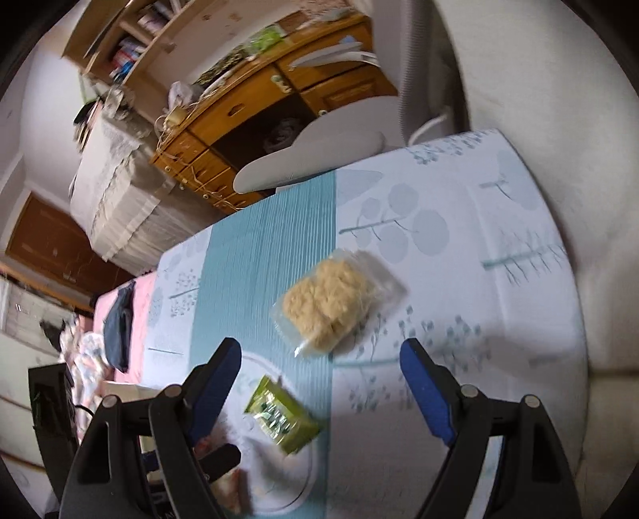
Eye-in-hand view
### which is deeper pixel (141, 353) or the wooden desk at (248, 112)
wooden desk at (248, 112)

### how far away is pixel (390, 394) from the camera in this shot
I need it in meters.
0.165

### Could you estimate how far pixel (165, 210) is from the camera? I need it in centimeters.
117.6

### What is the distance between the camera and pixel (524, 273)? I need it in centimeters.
13.9

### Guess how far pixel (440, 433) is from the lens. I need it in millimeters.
63

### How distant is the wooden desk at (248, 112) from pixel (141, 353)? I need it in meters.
0.993

